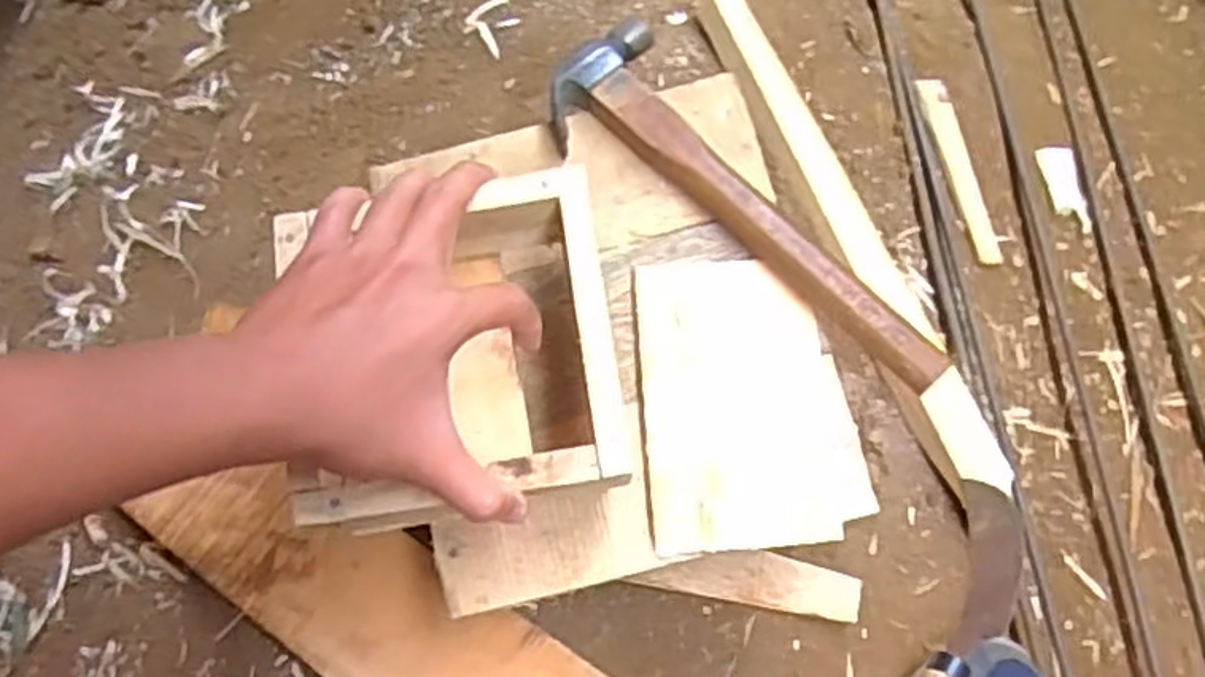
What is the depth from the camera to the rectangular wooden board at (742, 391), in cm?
52.0
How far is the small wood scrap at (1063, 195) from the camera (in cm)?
74.4
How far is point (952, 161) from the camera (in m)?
0.728
